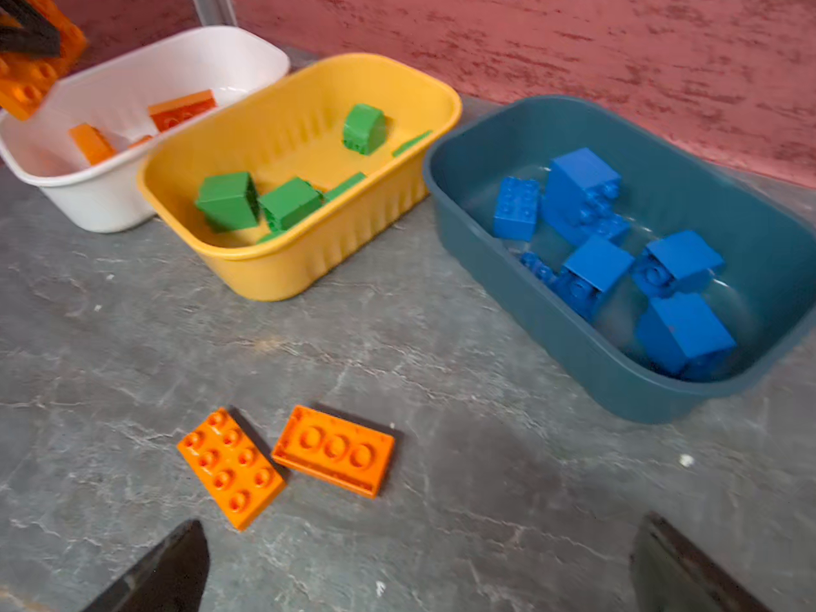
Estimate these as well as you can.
To aim straight at the green lego at (363, 125), how far up or down in the gripper's own frame should the gripper travel? Use centimetres. Leave out the unit. Use signs: + is down. -3.8
Which way to the green lego at (363, 125) from the tool tip, left or right? left
How far must the jaws travel forward to reach the level of the blue lego at (676, 265)? Use centimetres. Leave out the unit. 20.4
Quick check: fingertips to the orange lego at (328, 447), along the approach axis, how far? Use centimetres. Leave out the unit. 13.0
The gripper needs to line up with the blue lego at (676, 265); what side-to-side move does that take? Use centimetres. Leave out the unit. Positive means right. 17.8
left or right of the jaws: the blue brick at (518, 192) right
How far must you still advance to be level with the blue brick at (518, 192)? Use centimetres. Leave out the unit. 29.3
